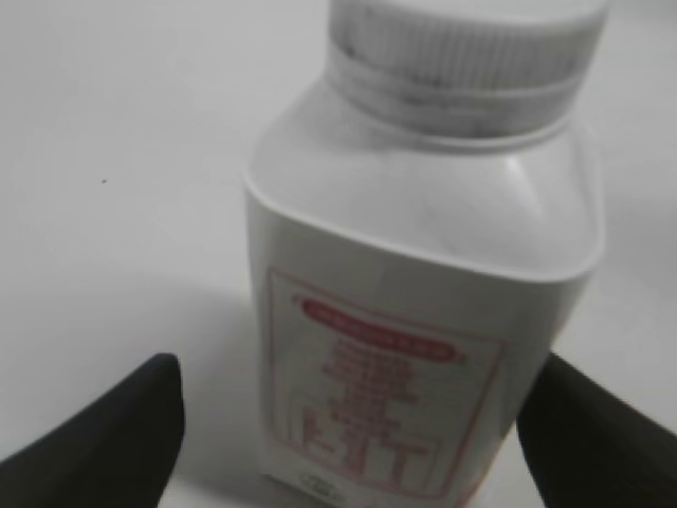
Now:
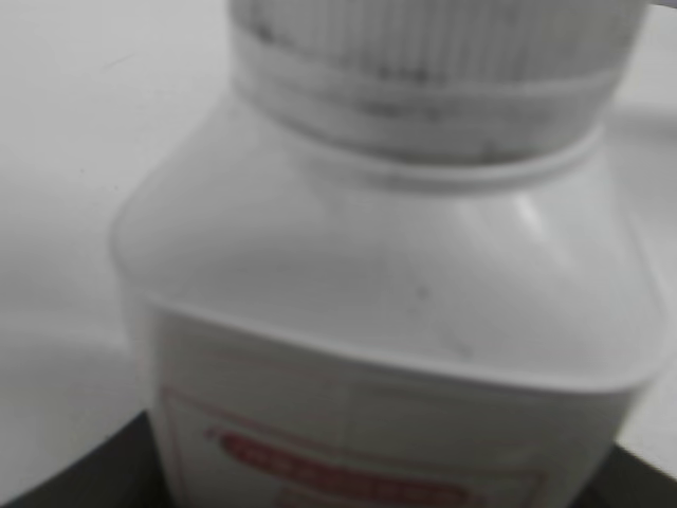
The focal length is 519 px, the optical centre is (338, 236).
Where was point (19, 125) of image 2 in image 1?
out of view
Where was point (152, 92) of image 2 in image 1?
out of view
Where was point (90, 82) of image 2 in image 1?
out of view
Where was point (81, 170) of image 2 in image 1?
out of view
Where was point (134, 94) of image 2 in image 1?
out of view
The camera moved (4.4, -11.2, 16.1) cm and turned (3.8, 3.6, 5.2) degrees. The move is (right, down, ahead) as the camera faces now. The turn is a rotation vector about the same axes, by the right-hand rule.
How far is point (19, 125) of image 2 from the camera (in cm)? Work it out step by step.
Same point in image 1: out of view, so can't triangulate
Depth by eye: about 21.9 cm
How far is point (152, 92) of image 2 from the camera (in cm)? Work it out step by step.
Same point in image 1: out of view, so can't triangulate
Depth by eye: about 24.8 cm
